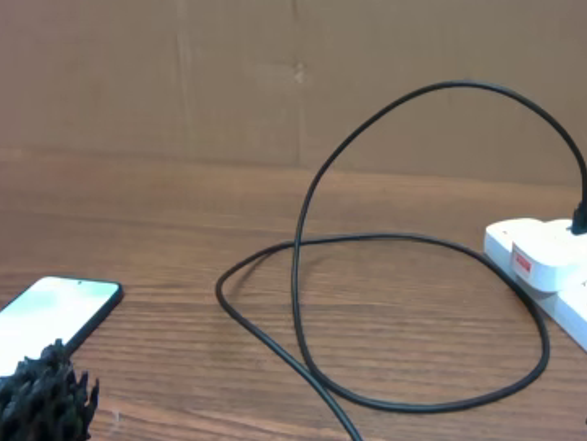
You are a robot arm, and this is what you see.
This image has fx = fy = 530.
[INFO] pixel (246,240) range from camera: 50.9cm
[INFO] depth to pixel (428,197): 56.2cm
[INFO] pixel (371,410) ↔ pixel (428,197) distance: 29.6cm
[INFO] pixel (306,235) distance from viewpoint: 51.1cm
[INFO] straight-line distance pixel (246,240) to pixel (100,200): 19.5cm
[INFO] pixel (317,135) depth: 62.9cm
